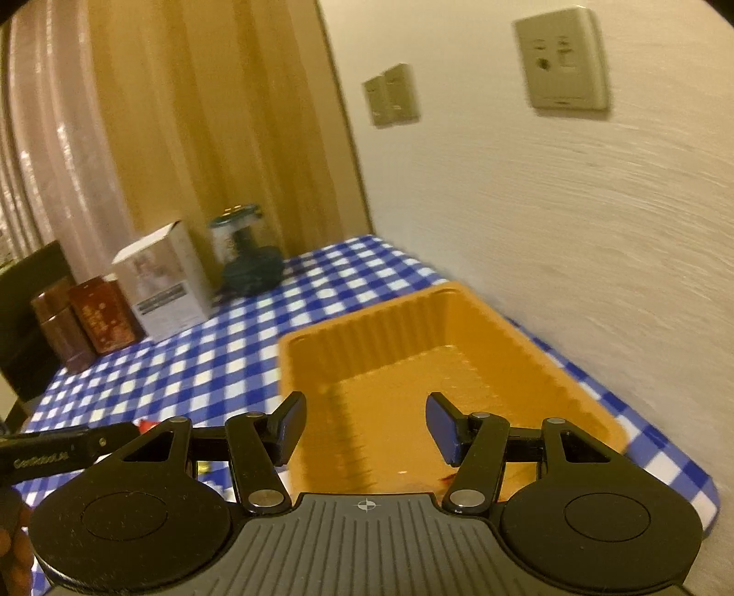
<question>Who is nearer to the camera, the spot at (373, 287) or the spot at (141, 467)?</question>
<answer>the spot at (141, 467)</answer>
<question>What distance separates the spot at (108, 339) from the camera? [meters]</question>
<answer>about 0.572 meters</answer>
<question>From where this photo was taken, how far away is the spot at (102, 118)? [meters]</question>
<answer>about 0.466 meters</answer>
<question>The spot at (400, 317) further away than the spot at (523, 159)?</question>
<answer>yes</answer>
<question>If you stretched a string from the spot at (523, 159) straight to the spot at (141, 467), how long would it be? [meters]</question>
<answer>about 0.349 meters</answer>
<question>Judge whether the spot at (178, 88) lies more than 0.28 meters away from the camera.</question>
<answer>yes</answer>
